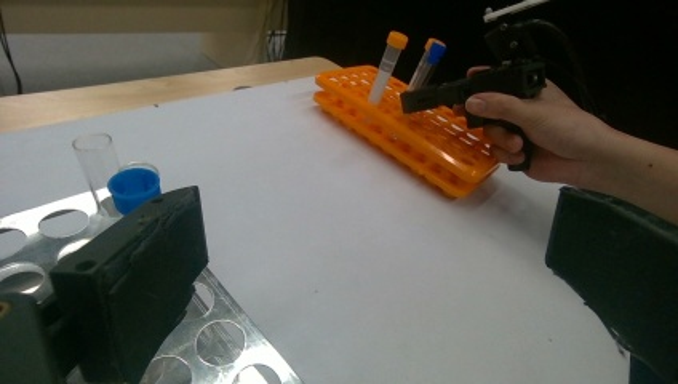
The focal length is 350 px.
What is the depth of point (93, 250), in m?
0.06
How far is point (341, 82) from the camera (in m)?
0.45
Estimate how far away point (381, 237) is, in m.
0.32
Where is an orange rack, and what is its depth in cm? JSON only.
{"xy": [427, 138], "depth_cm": 39.0}
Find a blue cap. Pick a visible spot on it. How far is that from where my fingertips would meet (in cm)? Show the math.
Where the fingertips would meet: at (370, 211), depth ≈ 11.2 cm
Blue cap: at (135, 181), depth ≈ 12.6 cm
Ahead = object depth − fingertip depth = 12.6 − 11.2 = 1.4 cm
Right of the fingertips ≈ -8.5 cm
Down from the fingertips ≈ -1.0 cm
Straight-line distance = √(ahead² + right² + down²) = √(1.4² + (-8.5)² + (-1.0)²) = 8.7 cm
